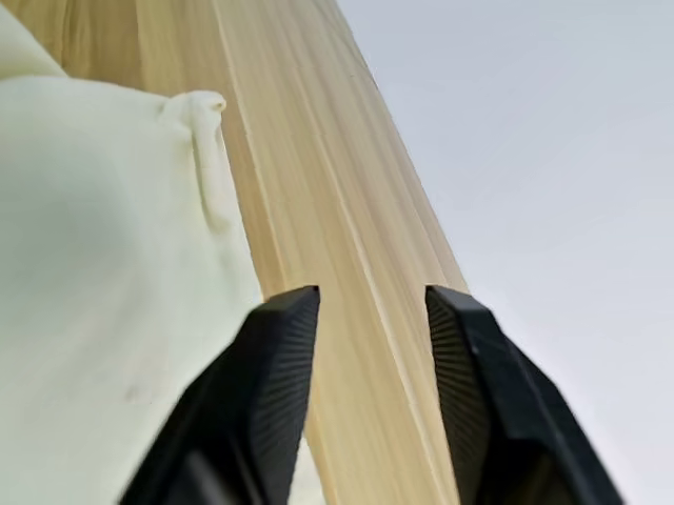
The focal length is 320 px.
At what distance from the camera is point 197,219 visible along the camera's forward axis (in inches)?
7.94

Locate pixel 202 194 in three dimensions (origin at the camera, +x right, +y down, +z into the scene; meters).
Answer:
(-0.092, -0.051, 0.212)

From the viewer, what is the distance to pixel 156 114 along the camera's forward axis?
20.8cm

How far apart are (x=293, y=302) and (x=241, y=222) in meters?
0.171

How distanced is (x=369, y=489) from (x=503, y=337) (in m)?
0.217

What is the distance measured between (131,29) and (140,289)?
0.211 metres

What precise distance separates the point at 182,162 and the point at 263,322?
183 mm

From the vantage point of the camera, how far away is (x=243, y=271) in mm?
212

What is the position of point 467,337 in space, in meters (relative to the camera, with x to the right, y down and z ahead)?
(0.026, 0.014, 0.065)

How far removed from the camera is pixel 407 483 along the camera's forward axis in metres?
0.263

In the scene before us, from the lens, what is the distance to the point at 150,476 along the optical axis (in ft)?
0.157

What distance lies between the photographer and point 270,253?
0.245 m

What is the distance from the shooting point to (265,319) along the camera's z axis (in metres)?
0.071

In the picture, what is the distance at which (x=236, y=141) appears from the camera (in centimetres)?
26.8

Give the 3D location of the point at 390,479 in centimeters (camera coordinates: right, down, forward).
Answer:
(3.8, 16.3, 25.1)

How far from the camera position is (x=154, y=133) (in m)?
0.201
